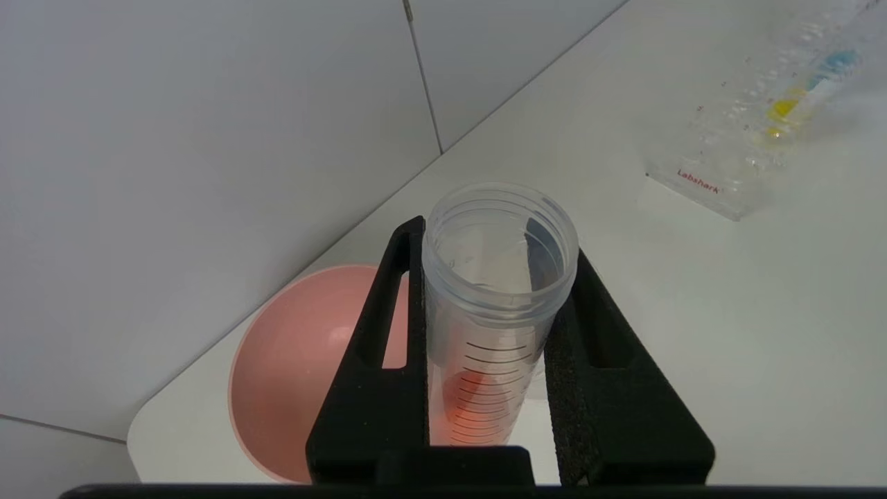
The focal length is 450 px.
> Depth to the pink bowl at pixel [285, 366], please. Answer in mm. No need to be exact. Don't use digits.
three hundred forty-three millimetres
